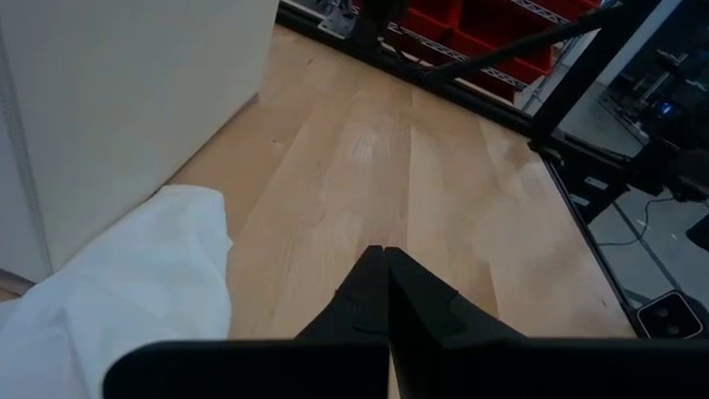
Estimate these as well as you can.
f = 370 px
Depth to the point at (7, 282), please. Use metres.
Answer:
From the viewpoint of this photo, the point at (7, 282) is 0.179m away.
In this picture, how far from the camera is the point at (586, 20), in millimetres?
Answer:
The range from the camera to the point at (586, 20) is 591mm.
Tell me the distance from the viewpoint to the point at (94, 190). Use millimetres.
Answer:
The range from the camera to the point at (94, 190) is 186mm.
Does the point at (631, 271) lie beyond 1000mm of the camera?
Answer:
yes
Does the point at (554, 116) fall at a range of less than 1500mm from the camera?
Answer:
yes
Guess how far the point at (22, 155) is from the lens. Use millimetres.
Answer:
The camera is separated from the point at (22, 155) by 138mm.
